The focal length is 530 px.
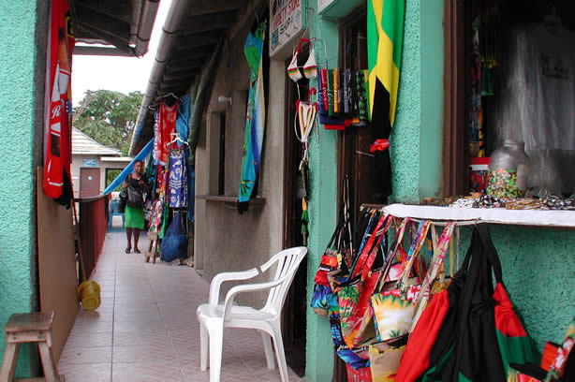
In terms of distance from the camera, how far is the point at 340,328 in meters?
2.64

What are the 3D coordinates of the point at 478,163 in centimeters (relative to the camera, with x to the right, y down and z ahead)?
(84, -12, 234)

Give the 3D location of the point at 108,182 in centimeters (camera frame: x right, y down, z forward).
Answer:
(-888, -44, 2641)

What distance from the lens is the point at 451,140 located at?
2332 millimetres

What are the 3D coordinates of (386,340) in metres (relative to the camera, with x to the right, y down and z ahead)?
(0.35, 0.54, 1.92)

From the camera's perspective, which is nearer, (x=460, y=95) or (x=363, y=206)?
(x=460, y=95)

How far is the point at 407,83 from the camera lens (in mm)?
2486

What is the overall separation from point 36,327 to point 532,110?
269 centimetres

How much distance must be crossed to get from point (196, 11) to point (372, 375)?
4608 mm

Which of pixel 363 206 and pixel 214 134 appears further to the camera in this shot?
pixel 214 134

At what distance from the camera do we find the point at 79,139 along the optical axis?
781 inches

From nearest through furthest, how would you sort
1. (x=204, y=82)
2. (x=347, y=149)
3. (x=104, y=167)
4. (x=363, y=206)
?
(x=363, y=206)
(x=347, y=149)
(x=204, y=82)
(x=104, y=167)

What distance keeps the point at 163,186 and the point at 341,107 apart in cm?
705

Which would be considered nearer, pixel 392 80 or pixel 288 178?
pixel 392 80

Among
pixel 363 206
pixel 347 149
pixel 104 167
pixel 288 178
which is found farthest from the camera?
pixel 104 167

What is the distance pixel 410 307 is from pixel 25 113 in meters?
2.54

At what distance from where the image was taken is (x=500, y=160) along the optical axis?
2064 mm

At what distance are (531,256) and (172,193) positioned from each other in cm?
776

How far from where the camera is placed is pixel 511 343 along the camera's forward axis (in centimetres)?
156

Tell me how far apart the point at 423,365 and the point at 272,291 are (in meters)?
2.18

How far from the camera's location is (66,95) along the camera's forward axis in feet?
13.1

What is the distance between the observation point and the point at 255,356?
4.15 m

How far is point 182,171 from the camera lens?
898 centimetres
